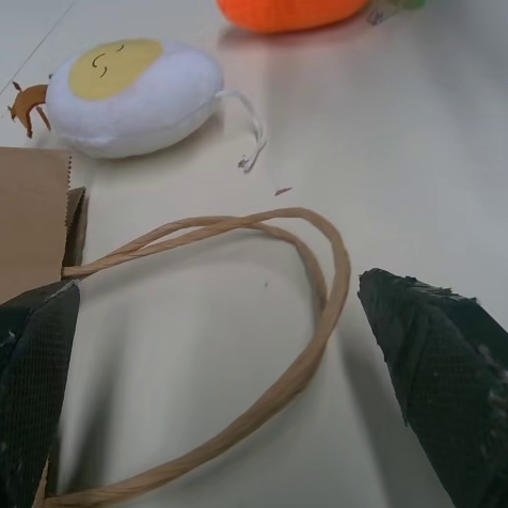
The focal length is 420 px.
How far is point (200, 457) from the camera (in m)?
0.107
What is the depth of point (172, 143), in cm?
20.1
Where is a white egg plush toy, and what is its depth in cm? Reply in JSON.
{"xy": [127, 98], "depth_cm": 18.5}
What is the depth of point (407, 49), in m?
0.211
